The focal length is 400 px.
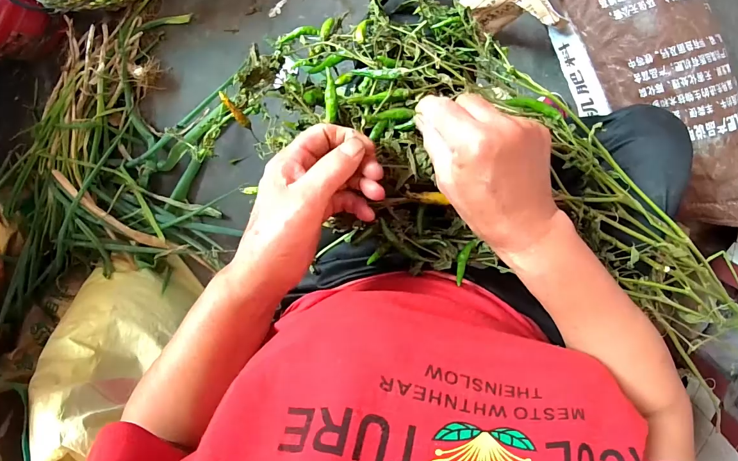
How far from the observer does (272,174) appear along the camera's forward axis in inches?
9.90

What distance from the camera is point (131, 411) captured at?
0.26 m

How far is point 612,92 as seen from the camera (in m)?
0.54

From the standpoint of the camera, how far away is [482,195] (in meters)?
0.23

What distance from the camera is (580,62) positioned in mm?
566

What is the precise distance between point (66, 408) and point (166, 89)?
657 millimetres

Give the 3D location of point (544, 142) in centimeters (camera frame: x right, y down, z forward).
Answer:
(11.1, -5.6, 22.9)

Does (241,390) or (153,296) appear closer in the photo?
(241,390)

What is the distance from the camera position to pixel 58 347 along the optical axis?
512 millimetres

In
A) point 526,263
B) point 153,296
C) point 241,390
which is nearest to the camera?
point 241,390

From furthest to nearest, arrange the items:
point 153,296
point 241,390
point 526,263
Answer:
1. point 153,296
2. point 526,263
3. point 241,390

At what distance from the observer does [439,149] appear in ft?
0.82

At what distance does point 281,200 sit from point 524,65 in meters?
0.69

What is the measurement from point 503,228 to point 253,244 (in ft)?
0.51

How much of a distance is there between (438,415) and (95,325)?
644 millimetres

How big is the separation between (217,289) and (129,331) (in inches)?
19.73

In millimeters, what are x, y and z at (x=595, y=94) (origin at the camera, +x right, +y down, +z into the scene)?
(392, -236, 572)

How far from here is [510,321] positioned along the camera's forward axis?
296mm

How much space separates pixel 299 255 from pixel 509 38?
2.327 feet

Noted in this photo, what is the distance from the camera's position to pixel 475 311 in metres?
0.29

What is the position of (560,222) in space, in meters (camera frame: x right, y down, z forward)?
(0.126, -0.006, 0.240)
